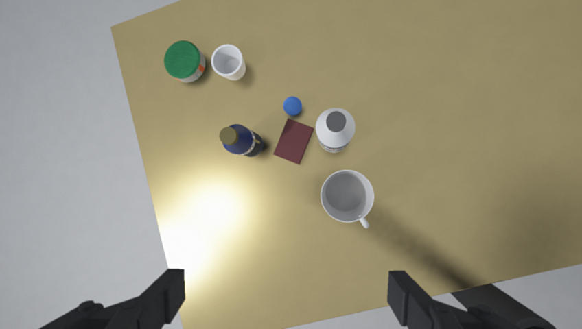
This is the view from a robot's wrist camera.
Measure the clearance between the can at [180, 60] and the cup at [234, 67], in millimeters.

37

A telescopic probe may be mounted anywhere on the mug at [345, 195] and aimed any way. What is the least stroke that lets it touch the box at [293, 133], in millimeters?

69

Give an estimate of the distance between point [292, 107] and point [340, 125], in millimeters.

180

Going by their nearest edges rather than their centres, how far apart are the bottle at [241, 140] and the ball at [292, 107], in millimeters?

75

